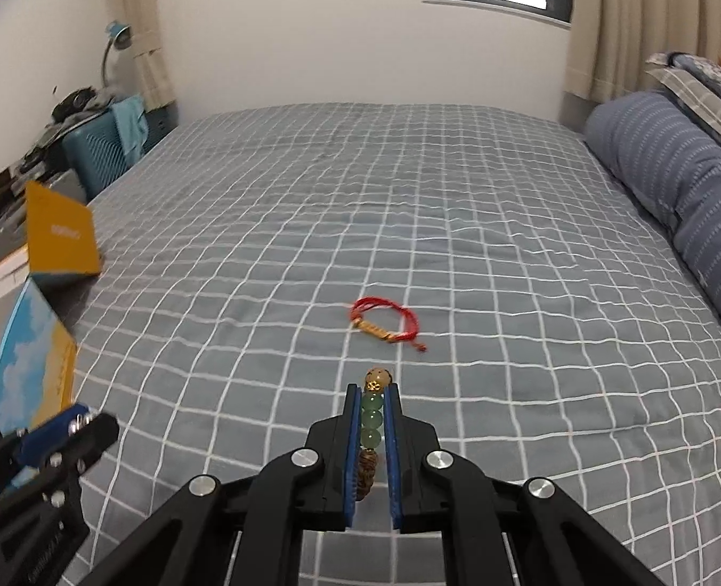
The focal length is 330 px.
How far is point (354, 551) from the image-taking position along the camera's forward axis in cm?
16.7

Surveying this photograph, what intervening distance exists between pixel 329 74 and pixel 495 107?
569 millimetres

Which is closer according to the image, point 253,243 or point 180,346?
point 180,346

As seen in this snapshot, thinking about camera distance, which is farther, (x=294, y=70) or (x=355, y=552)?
(x=294, y=70)

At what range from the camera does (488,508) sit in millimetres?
51

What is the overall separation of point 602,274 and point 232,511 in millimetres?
504

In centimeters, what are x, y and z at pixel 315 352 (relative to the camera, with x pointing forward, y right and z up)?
(29.9, -4.2, -5.5)

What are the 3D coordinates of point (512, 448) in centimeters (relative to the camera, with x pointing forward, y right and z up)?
(21.4, 11.7, -11.9)

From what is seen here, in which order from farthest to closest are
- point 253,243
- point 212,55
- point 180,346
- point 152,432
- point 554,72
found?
1. point 212,55
2. point 554,72
3. point 253,243
4. point 180,346
5. point 152,432

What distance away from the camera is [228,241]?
470 mm

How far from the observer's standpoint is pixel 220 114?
3.390 feet

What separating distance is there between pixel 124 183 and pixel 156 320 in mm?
760

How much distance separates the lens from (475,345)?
29.4 cm

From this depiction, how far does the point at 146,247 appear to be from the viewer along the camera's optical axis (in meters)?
0.487

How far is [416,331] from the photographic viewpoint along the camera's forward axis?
1.009ft

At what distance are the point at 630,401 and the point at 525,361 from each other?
12.2 cm

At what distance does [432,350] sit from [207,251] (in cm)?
35.6

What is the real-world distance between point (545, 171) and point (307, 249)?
0.613m

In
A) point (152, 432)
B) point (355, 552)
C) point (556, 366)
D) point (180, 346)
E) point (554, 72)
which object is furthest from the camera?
point (554, 72)

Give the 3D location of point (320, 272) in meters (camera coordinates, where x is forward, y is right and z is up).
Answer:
(0.399, -0.049, 0.026)

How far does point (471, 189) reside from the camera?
59.0cm

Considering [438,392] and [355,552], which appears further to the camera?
[438,392]

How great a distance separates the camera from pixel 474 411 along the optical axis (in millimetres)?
241
